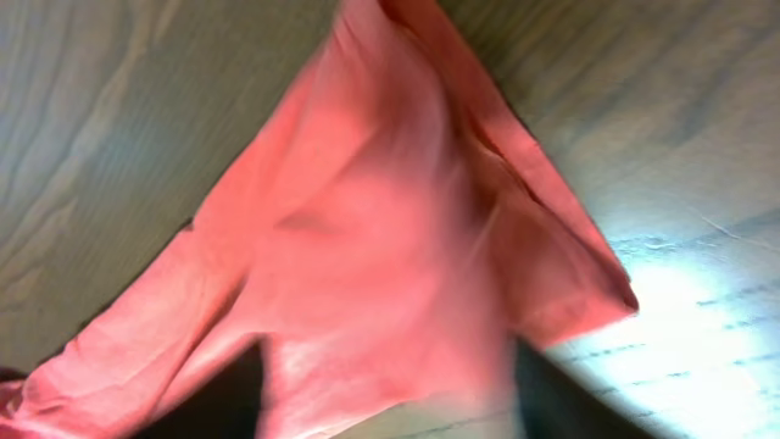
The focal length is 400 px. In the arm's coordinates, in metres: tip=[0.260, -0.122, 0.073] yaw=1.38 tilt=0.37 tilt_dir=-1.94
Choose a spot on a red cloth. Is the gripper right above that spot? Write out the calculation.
Red cloth: at (391, 242)
Where the gripper would land: (457, 235)
Offset right in the picture ≈ -0.029 m
Offset up in the picture ≈ -0.008 m
Picture right, in the arm's axes = (cos(yaw), sin(yaw)) = (cos(1.38), sin(1.38)) = (0.190, 0.982)
Picture up, in the arm's axes = (-sin(yaw), cos(yaw)) = (-0.982, 0.190)
Move = offset right · picture right + offset up · picture up = -0.029 · (0.190, 0.982) + (-0.008) · (-0.982, 0.190) = (0.002, -0.030) m
New position = tip + move = (0.260, -0.122) + (0.002, -0.030) = (0.262, -0.152) m
Length of the move = √(0.002² + (-0.030)²) = 0.030 m
Lined up (within 0.02 m)? 0.030 ≥ 0.02, so no
